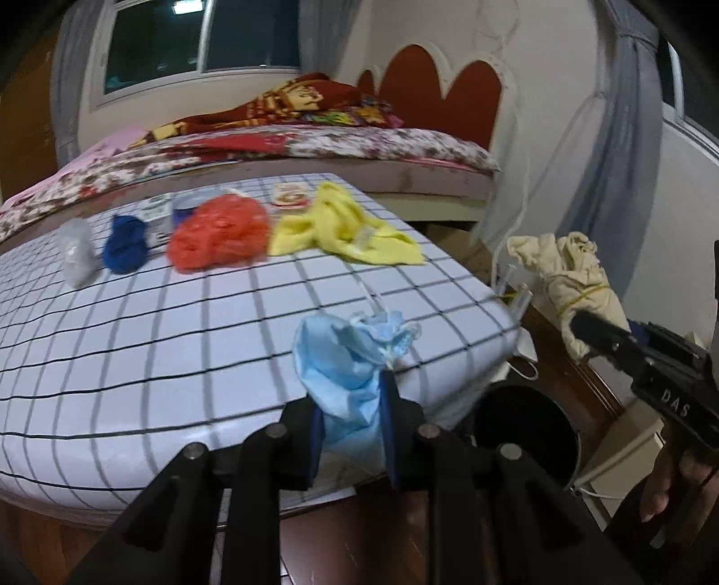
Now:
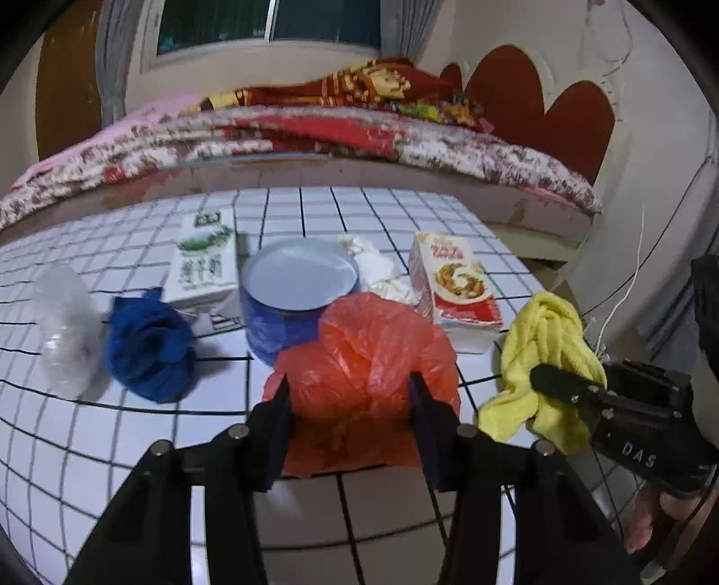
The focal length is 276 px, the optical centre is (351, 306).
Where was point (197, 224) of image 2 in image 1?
[150, 201]
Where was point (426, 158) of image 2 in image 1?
[311, 150]
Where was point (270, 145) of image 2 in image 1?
[198, 159]
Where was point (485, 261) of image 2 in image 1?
hidden
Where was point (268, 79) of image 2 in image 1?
[202, 109]
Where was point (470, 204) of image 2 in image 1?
[357, 179]
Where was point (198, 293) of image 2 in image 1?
[151, 219]
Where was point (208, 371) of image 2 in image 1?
[153, 257]
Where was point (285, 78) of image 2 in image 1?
[217, 106]
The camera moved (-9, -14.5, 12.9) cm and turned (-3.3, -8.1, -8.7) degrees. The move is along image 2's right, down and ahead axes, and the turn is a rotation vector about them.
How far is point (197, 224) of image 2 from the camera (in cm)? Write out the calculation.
Match in image 1: (150, 201)
Lens distortion: too large to triangulate
Estimated depth ≈ 21.2 cm
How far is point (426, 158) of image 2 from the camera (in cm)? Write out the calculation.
Match in image 1: (311, 150)
Lens distortion: too large to triangulate
Estimated depth ≈ 43.0 cm
